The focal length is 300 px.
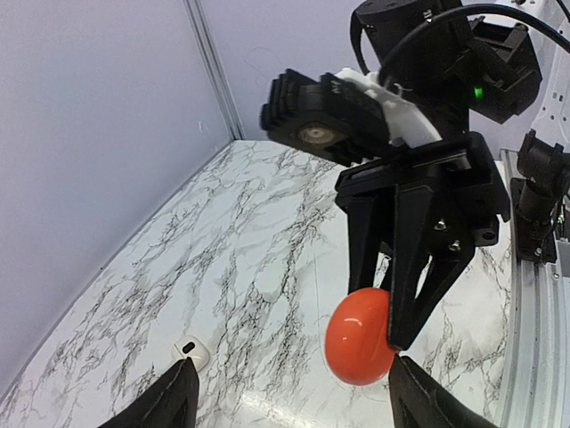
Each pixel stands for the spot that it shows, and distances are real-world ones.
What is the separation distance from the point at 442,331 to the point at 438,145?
265 millimetres

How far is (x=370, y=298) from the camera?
0.437ft

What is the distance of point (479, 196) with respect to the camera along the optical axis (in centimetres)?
13.6

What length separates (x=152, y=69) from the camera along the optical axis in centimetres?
60.5

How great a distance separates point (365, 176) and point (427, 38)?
0.10 m

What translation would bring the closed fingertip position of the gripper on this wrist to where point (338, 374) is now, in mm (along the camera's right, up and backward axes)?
(22, -20, -36)

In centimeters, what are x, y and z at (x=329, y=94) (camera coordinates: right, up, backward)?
(1.5, 4.7, -10.7)

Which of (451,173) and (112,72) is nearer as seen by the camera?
(451,173)

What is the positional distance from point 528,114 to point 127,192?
2.919 ft

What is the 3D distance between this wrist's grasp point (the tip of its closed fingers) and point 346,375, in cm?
4.6

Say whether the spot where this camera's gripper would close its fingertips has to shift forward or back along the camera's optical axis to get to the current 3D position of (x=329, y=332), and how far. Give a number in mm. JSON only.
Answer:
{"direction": "forward", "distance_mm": 41}

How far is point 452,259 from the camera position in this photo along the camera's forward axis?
5.98 inches

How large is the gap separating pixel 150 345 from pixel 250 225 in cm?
27.2

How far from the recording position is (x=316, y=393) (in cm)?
29.9

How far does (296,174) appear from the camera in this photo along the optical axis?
2.081ft

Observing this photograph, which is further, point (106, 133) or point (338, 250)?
point (106, 133)

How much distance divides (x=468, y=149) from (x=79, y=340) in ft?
1.98

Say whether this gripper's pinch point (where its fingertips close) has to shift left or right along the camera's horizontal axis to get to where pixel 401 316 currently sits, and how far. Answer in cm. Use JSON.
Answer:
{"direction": "right", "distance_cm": 5.0}

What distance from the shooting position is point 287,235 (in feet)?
1.64

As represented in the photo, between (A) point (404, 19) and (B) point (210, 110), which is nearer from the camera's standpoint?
(A) point (404, 19)

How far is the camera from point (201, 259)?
1.660ft

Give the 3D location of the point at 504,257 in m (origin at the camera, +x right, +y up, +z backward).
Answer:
(0.309, -0.053, -0.357)

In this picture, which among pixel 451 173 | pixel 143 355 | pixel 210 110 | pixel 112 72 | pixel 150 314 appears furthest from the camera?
pixel 210 110

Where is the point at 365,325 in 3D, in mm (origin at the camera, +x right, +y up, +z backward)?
(33, -46, -126)

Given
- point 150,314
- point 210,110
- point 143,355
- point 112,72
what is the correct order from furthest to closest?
point 210,110 > point 112,72 > point 150,314 > point 143,355

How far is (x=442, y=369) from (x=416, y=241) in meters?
0.24

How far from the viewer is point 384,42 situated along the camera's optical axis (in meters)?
0.16
